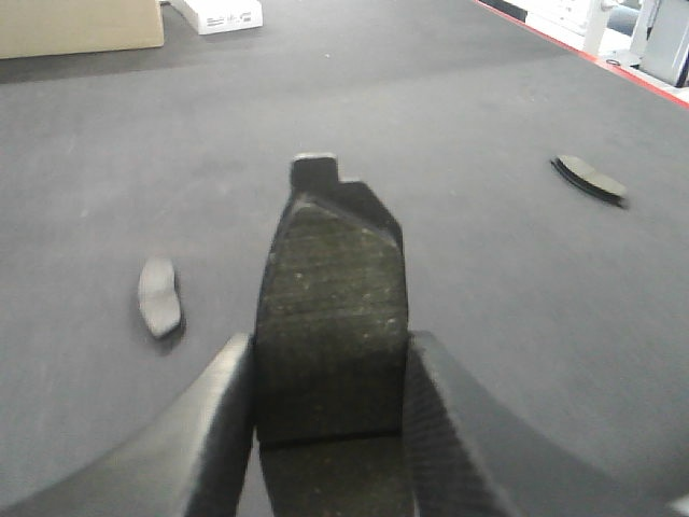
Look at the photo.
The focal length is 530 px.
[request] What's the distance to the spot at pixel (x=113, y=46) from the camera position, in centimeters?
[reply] 103.0 centimeters.
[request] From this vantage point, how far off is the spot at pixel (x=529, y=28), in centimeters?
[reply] 115.8 centimeters.
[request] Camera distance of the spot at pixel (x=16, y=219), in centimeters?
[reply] 60.4 centimeters.
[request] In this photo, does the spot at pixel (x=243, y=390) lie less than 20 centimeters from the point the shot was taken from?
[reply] Yes.
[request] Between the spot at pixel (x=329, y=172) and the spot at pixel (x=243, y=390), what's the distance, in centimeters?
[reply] 5.5 centimeters.
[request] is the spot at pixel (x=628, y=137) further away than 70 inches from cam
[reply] No.
